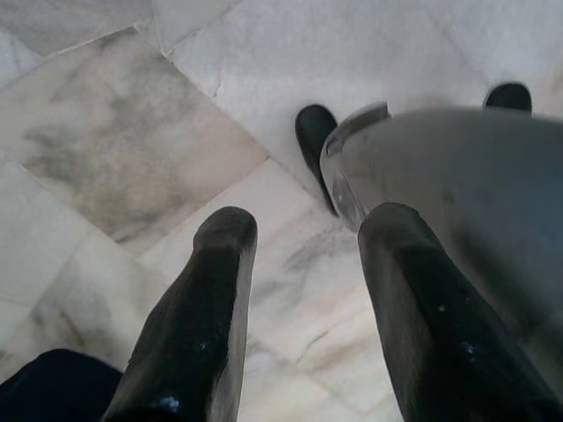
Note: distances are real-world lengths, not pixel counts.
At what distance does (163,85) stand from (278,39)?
18.8 cm

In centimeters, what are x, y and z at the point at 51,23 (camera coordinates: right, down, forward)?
(-33.9, -28.2, 51.1)

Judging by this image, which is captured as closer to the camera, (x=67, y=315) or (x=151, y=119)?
(x=151, y=119)

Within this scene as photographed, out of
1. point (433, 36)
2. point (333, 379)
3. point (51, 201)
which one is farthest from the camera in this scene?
point (333, 379)

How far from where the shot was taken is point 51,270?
24.87 inches

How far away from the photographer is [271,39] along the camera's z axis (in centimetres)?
51.9

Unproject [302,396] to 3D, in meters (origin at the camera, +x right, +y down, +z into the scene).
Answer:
(0.038, 0.362, 0.705)

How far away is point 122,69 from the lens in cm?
53.1

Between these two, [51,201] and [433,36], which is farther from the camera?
[51,201]

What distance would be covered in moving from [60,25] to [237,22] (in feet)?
0.85

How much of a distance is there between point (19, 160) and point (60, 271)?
202mm

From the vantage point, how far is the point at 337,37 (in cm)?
51.7

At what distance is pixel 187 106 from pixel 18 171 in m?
0.31

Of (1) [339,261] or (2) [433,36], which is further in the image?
(1) [339,261]

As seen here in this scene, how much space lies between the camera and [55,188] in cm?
58.7

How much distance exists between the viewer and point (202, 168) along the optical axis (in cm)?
57.6

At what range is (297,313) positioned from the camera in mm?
652

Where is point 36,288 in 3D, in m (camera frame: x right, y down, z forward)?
(-0.453, 0.134, 0.645)

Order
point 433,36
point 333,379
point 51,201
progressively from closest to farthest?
point 433,36 → point 51,201 → point 333,379

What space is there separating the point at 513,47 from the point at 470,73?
67 mm

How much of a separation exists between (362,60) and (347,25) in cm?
5.4

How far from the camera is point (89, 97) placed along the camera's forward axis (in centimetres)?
54.2

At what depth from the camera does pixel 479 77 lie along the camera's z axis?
537 mm
